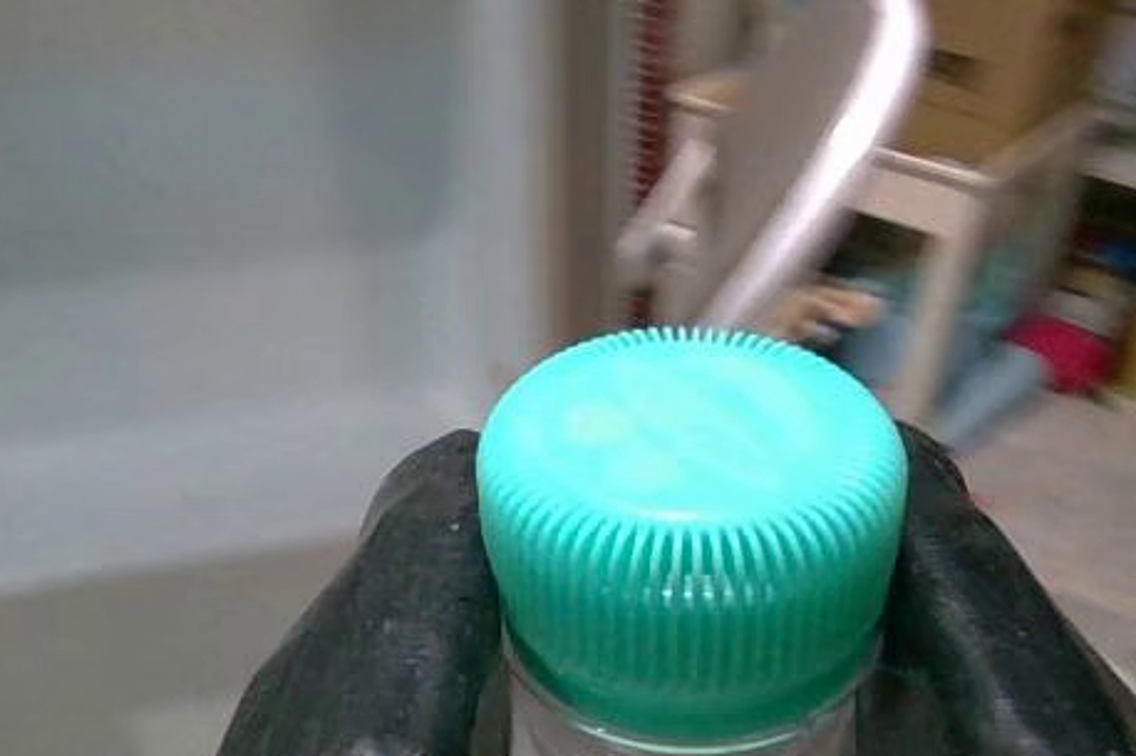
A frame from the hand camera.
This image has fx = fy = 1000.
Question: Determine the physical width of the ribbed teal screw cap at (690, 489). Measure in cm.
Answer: 2.9

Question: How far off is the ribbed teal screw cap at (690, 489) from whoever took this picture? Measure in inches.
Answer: 2.6

